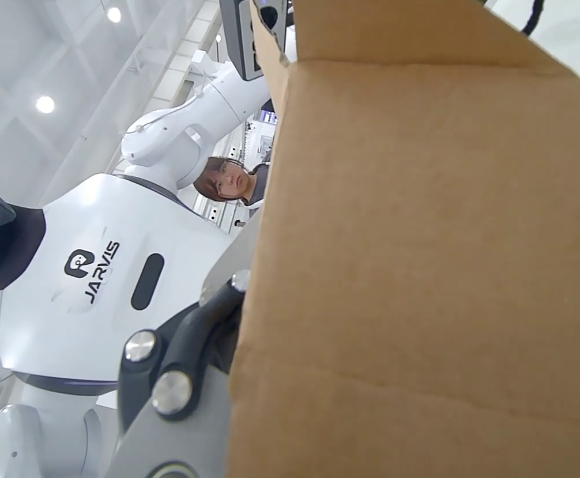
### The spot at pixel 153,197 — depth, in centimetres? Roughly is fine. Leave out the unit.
39

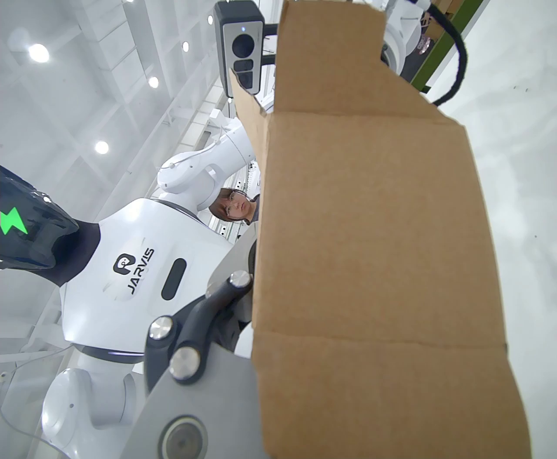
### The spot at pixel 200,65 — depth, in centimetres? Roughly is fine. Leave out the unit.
560

